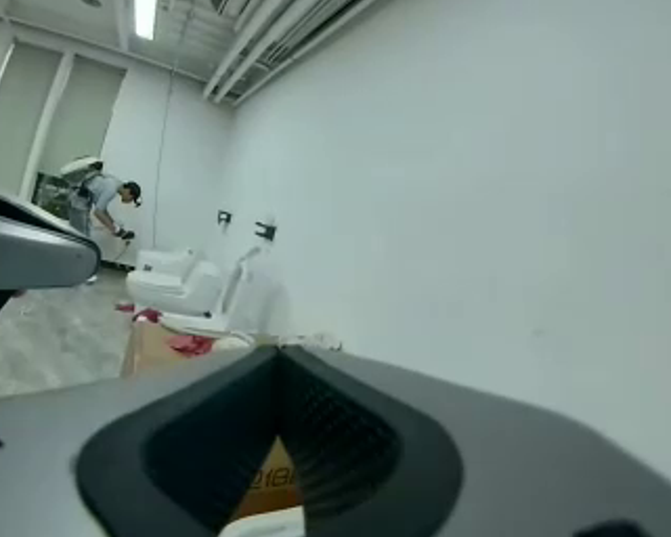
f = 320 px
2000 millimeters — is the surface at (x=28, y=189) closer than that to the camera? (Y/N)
N
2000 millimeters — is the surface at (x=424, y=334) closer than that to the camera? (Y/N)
Y
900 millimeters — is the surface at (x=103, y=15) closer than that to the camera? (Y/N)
N
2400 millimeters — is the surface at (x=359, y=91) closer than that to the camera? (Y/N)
Y
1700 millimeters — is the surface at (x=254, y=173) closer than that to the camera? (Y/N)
N
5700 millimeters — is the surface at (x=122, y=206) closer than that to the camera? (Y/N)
Y
